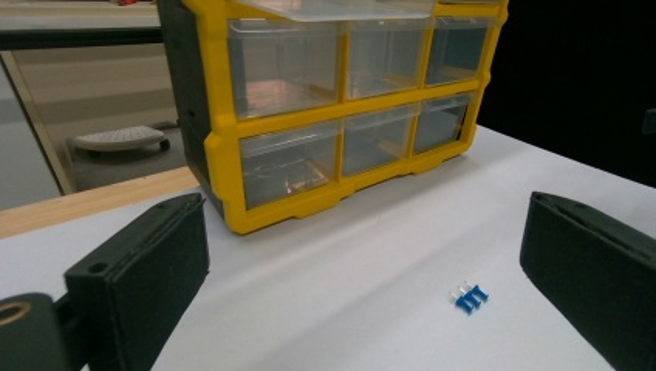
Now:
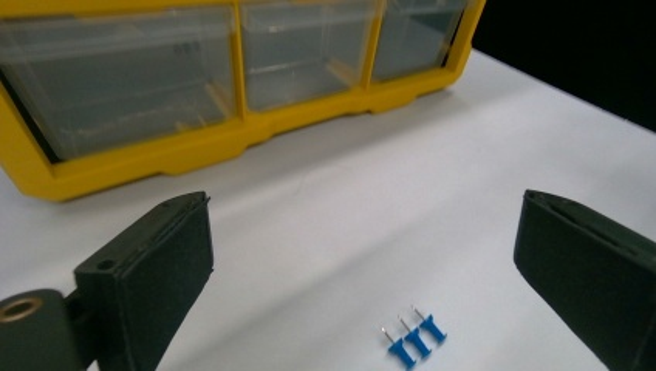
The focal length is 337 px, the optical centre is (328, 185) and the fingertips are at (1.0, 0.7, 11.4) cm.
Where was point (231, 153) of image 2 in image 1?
[331, 204]
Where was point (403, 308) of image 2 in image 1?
[459, 283]
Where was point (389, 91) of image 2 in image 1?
[424, 159]
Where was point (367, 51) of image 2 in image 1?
[409, 135]
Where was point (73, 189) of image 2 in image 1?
[252, 226]
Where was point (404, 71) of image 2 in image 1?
[432, 145]
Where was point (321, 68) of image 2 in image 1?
[375, 147]
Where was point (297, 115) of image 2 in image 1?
[369, 177]
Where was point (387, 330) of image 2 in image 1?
[453, 294]
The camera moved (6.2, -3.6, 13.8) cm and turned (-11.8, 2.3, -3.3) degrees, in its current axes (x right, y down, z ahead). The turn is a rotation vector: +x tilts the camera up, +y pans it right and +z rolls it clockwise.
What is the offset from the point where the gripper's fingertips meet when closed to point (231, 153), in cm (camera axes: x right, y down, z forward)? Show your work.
Same point in image 1: (331, 204)
Lens distortion: small
Corrected for the turn = (331, 204) rotated by (11.8, -2.3, 3.3) degrees = (318, 134)
Shift in x = 318 - 231 = 87 px
Pixels from centre = 318 - 328 = -10 px
Depth = (focal length · move right - pixels from centre · move ahead) / shift = (337 · 6.2 - (-10) · 13.8) / 87 = (2089.4 - (-138)) / 87 = 2227.4 / 87 = 25.6 cm
Right of the camera = (x - centre x) · depth / focal length = (231 - 328) · 25.6 / 337 = -7.4 cm
Down from the camera = (y - centre y) · depth / focal length = (153 - 185) · 25.6 / 337 = -2.4 cm
Offset = (right, down, depth) - fingertips = (-7.4, -2.4, 25.6) - (1.0, 0.7, 11.4) = (-8.4, -3.1, 14.2) cm
Between the fingers? no
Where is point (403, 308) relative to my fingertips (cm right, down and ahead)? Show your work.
Same point in image 1: (459, 283)
Lens distortion: small
Corrected for the turn = (459, 283) rotated by (11.8, -2.3, 3.3) degrees = (435, 217)
Shift in y = 217 - 308 = -91 px
Pixels from centre = 217 - 185 = 32 px
Depth = (focal length · move down - pixels from centre · move ahead) / shift = (337 · (-3.6) - 32 · 13.8) / (-91) = (-1213.2 - 441.6) / (-91) = -1654.8 / (-91) = 18.2 cm
Right of the camera = (x - centre x) · depth / focal length = (403 - 328) · 18.2 / 337 = 4.1 cm
Down from the camera = (y - centre y) · depth / focal length = (308 - 185) · 18.2 / 337 = 6.6 cm
Offset = (right, down, depth) - fingertips = (4.1, 6.6, 18.2) - (1.0, 0.7, 11.4) = (3.1, 5.9, 6.8) cm
Between the fingers? no
